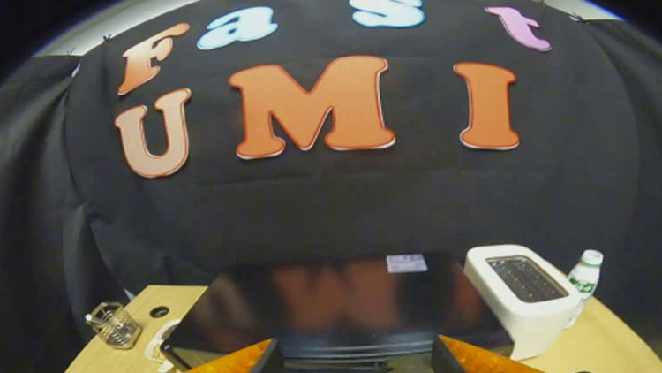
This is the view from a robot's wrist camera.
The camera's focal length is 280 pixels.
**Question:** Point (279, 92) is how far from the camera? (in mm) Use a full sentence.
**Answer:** Looking through the camera, point (279, 92) is about 790 mm away.

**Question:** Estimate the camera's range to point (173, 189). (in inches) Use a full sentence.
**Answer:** The range from the camera to point (173, 189) is 33.5 in.

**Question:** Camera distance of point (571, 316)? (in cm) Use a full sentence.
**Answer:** The camera sees point (571, 316) at a depth of 24.5 cm.

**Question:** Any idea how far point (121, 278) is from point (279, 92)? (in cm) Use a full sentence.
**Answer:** Point (121, 278) and point (279, 92) are 105.7 cm apart.

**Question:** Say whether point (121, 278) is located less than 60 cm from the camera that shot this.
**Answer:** nope

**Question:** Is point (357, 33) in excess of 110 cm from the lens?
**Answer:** nope

